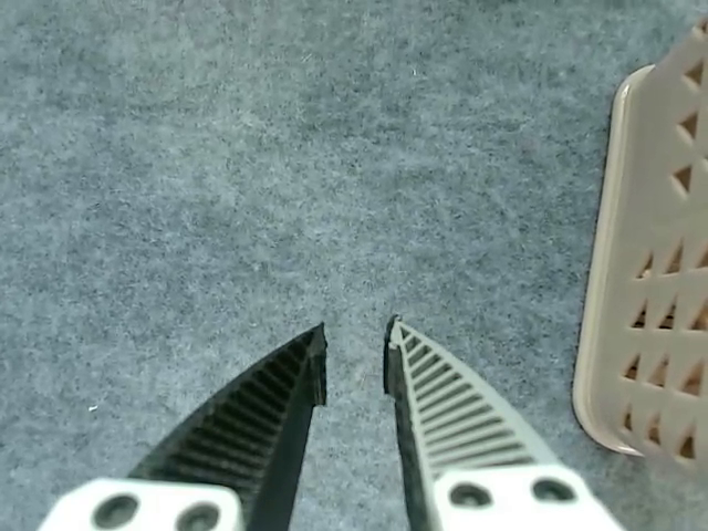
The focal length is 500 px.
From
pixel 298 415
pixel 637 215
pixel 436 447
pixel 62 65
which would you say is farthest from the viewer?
pixel 62 65

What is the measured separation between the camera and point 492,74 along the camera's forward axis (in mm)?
196

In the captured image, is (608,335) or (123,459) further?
(123,459)

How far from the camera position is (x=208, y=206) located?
0.198 meters

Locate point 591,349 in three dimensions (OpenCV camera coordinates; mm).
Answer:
(84, 29, 177)

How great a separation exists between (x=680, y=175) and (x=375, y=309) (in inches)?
4.14

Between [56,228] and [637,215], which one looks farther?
[56,228]

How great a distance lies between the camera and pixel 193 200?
0.653 ft

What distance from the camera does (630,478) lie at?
0.176 m

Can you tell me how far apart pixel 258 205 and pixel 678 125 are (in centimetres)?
14.3

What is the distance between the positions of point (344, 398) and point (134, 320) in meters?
0.087

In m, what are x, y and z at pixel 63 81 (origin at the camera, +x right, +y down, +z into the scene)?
(-0.121, -0.077, 0.209)

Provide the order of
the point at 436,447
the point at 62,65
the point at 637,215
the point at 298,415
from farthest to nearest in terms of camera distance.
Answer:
the point at 62,65 → the point at 637,215 → the point at 298,415 → the point at 436,447

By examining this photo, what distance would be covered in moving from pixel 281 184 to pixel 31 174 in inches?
4.09

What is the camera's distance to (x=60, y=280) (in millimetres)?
199

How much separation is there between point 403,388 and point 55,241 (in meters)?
0.166

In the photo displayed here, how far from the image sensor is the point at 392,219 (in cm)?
19.3

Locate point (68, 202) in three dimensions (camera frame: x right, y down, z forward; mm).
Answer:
(-115, -25, 203)

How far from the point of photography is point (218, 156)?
200 millimetres

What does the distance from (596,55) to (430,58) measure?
64 millimetres

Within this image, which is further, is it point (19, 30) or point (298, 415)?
point (19, 30)

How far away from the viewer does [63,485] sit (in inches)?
7.47

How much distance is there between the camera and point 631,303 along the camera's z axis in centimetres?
15.7
